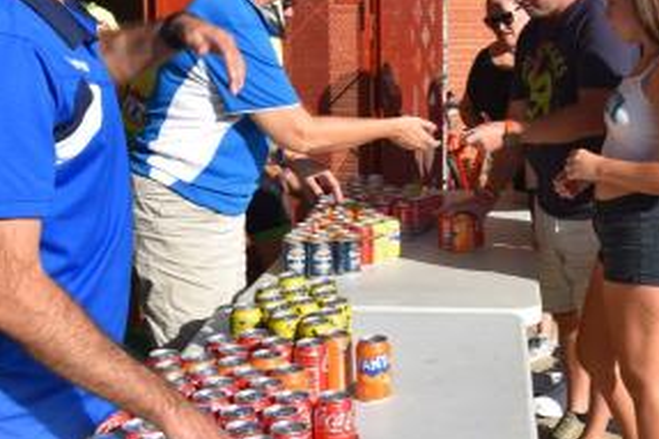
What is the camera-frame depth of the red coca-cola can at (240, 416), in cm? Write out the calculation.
Edges: (217, 419), (255, 413)
True size parallel to the image plane ≈ 7.1 cm
Size in the image = √((255 − 217)² + (419 − 413)²) = 38 px
Focal length ≈ 1090 px
Depth = focal length × true size / size in the image = 1090 × 7.1 / 38 = 203.7 cm
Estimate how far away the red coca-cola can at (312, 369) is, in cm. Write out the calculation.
Edges: (310, 338), (312, 393)
True size parallel to the image plane ≈ 12.4 cm
Size in the image = √((312 − 310)² + (393 − 338)²) = 55 px
Depth = focal length × true size / size in the image = 1090 × 12.4 / 55 = 245.7 cm
